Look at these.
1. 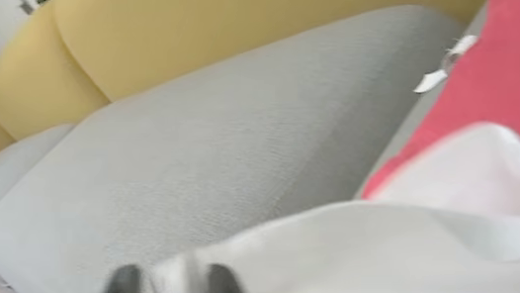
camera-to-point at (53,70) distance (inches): 60.0
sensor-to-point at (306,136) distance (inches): 20.2
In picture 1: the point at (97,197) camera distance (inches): 26.4
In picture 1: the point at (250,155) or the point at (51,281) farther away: point at (51,281)
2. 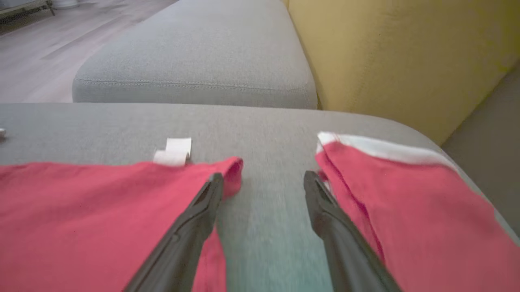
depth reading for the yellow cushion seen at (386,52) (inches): 13.1
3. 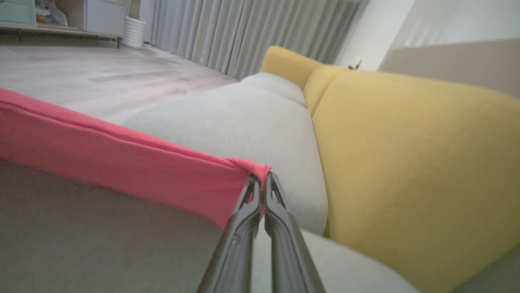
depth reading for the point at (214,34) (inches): 122.4
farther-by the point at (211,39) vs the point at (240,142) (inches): 104.2
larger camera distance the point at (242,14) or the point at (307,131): point at (242,14)
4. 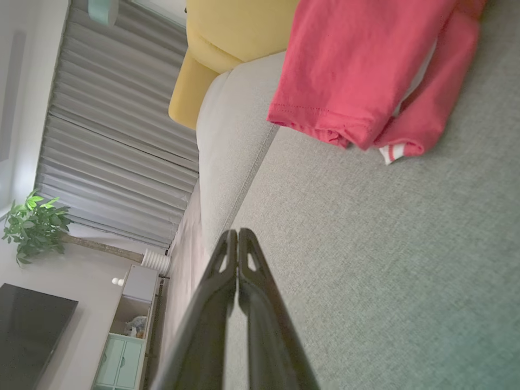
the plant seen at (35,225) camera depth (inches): 105.2
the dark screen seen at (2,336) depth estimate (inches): 72.3
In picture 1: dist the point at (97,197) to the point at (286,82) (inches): 12.0
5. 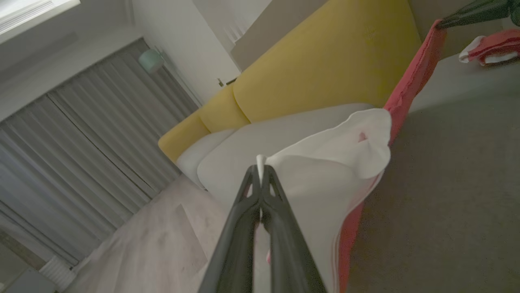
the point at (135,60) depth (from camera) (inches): 116.7
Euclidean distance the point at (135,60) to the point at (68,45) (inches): 31.4
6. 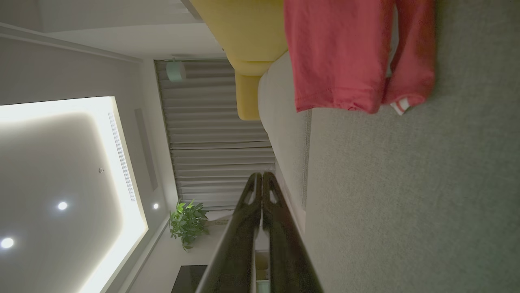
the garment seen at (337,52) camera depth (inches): 7.0
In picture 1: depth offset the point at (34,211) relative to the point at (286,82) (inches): 9.7
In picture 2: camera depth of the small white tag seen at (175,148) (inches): 8.1
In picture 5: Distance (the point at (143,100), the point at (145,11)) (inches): 47.7
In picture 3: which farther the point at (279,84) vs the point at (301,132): point at (279,84)
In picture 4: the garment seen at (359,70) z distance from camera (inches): 7.7
